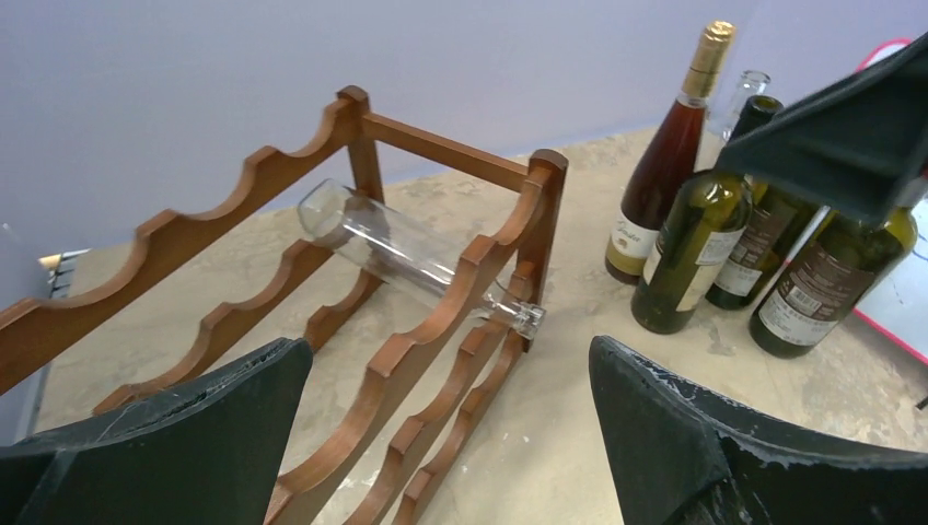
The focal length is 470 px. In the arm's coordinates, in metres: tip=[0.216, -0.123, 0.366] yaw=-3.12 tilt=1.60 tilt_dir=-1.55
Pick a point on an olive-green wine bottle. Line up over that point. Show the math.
Olive-green wine bottle: at (710, 212)
Where the gripper would land: below the image
Offset right in the image ≈ 0.238 m
Offset up in the image ≈ 0.263 m
Image right, in the arm's axes = (cos(yaw), sin(yaw)) = (cos(-3.12), sin(-3.12)) = (-1.000, -0.022)
Image up, in the arm's axes = (-sin(yaw), cos(yaw)) = (0.022, -1.000)
Move = offset right * image right + offset up * image up = 0.238 * (-1.000, -0.022) + 0.263 * (0.022, -1.000) = (-0.232, -0.268) m
Goal = tip + move = (0.216, -0.123) + (-0.232, -0.268) = (-0.016, -0.391) m
Distance to move = sqrt((-0.232)^2 + (-0.268)^2) = 0.354 m
Lined up to begin with (within 0.02 m)? 0.354 >= 0.02, so no
